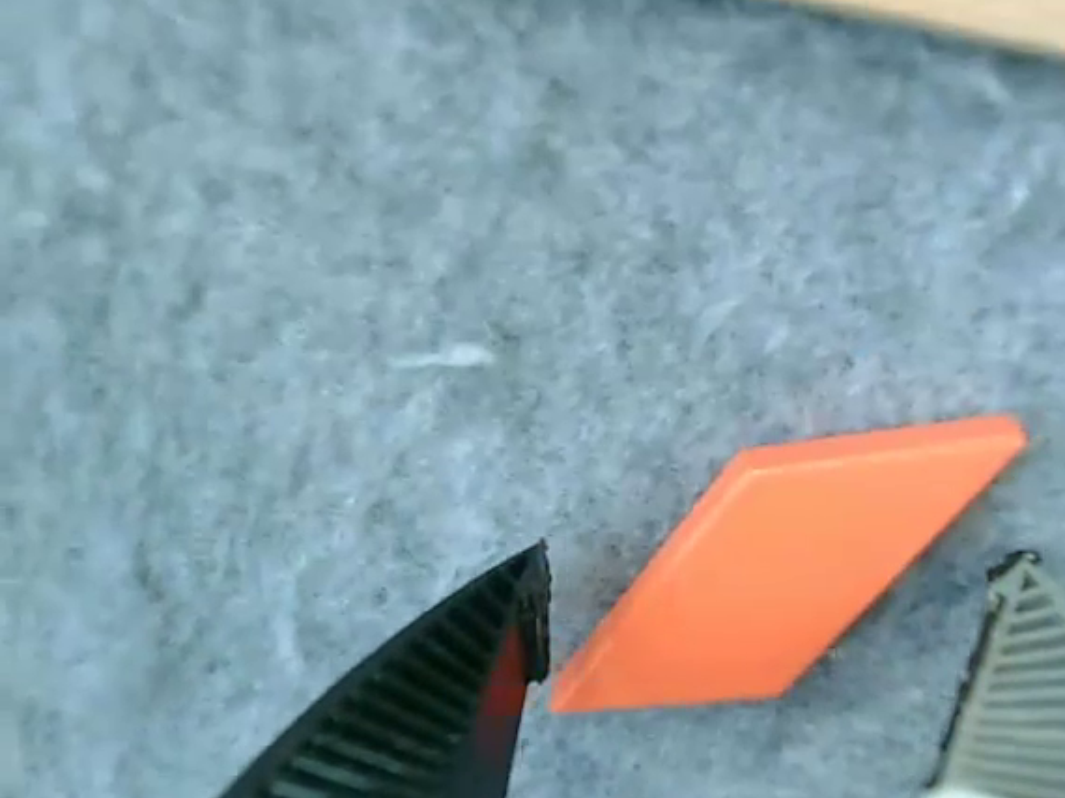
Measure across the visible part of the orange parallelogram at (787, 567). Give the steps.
Actual size ≈ 2.6 cm
Edge pixels: (708, 491), (847, 626)
Size in pixels = sqrt((847 - 708)^2 + (626 - 491)^2) = 194 px
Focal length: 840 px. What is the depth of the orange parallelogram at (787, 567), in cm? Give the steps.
Distance from the camera = focal length * actual size / size in pixels = 840 * 2.6 / 194 = 11.3 cm
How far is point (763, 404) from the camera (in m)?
0.112
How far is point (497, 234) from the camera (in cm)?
10.8
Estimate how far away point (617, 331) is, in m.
0.111
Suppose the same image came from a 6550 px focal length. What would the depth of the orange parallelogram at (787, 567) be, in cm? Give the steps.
Distance from the camera = focal length * actual size / size in pixels = 6550 * 2.6 / 194 = 87.8 cm
